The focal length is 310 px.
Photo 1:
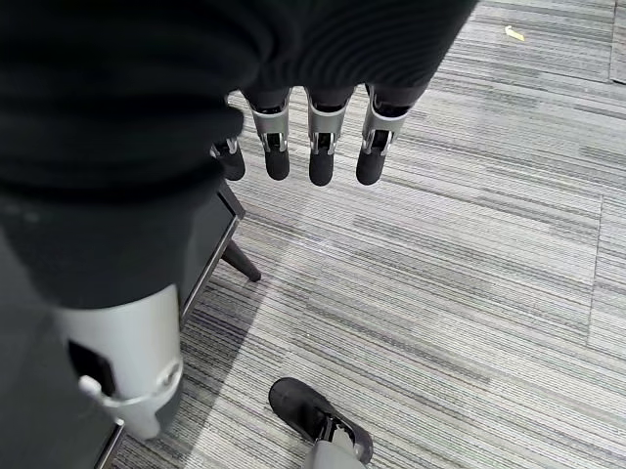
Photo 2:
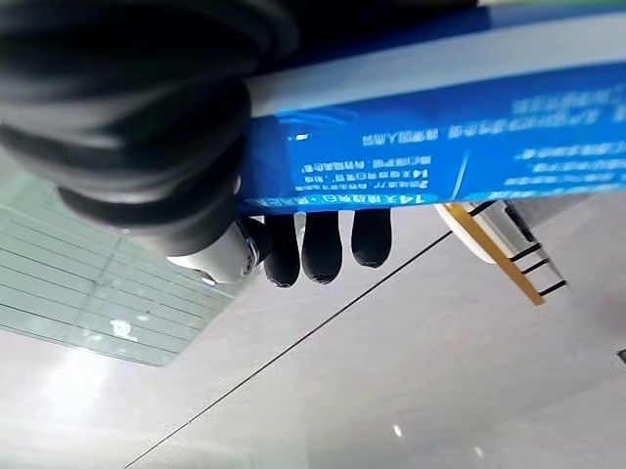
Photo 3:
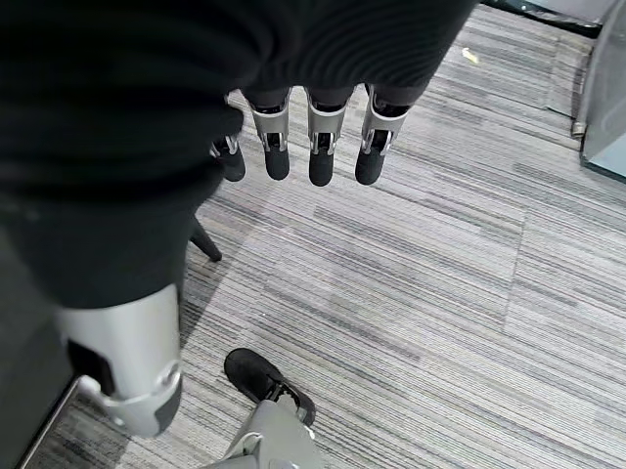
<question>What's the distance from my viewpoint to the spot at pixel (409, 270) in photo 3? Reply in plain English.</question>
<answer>About 25 inches.</answer>
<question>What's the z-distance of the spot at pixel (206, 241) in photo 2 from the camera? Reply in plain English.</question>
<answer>It's about 3 inches away.</answer>
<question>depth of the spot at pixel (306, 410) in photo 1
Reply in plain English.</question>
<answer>Looks like 19 inches.</answer>
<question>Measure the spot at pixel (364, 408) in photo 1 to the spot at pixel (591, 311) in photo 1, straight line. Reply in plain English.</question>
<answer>Around 16 inches.</answer>
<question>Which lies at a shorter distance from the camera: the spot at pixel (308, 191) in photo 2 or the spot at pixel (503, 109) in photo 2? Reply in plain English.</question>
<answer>The spot at pixel (503, 109) in photo 2 is closer to the camera.</answer>
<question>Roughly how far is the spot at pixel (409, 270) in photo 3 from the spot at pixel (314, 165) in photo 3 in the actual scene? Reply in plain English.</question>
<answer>Best guess: 20 inches.</answer>
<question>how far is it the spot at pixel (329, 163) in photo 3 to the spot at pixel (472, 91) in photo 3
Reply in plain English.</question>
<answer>Straight line: 33 inches.</answer>
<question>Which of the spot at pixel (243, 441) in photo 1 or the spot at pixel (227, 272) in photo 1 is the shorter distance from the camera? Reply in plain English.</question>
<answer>That's the spot at pixel (243, 441) in photo 1.</answer>
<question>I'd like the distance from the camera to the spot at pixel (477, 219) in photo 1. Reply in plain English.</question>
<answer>24 inches or so.</answer>
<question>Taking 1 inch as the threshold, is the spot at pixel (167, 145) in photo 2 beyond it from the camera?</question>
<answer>Yes</answer>
